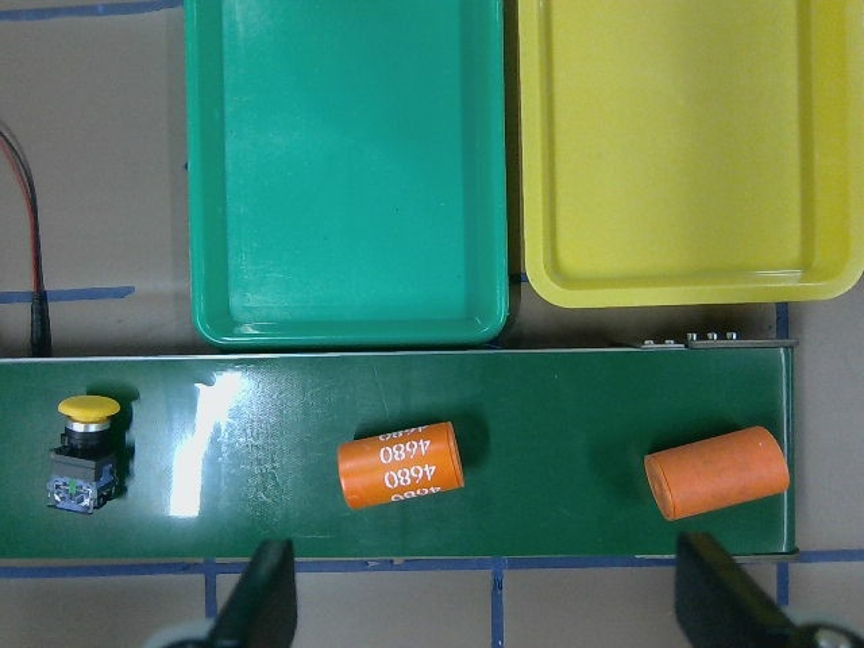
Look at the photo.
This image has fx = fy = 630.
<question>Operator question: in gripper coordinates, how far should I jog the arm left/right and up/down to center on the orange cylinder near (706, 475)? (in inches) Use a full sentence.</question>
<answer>The sideways and vertical offset from the gripper's axis to the orange cylinder near (706, 475) is 6.9 inches to the right and 3.0 inches down.</answer>
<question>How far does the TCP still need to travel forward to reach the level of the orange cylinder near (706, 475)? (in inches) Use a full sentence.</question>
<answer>The axial distance from the jaws to the orange cylinder near (706, 475) is 10.5 inches.</answer>
